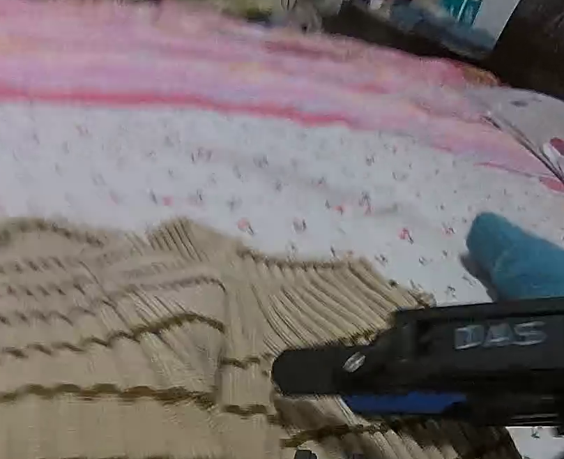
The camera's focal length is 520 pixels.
Seen from the camera, the spot at (65, 134) lies at a depth of 0.455 metres.
Seen from the camera, the spot at (388, 173) lies at a depth of 0.586 metres.
The camera depth at the spot at (293, 67) is 0.846 metres.
Of the spot at (198, 46) and the spot at (445, 330), the one in front from the camera's view is the spot at (445, 330).
The spot at (359, 139) appears at a camera distance of 0.645 metres.
The Euclidean distance from the spot at (198, 46) to the spot at (359, 139) measures 0.337 metres.
The distance from the camera to the spot at (333, 238) is 0.428 metres.
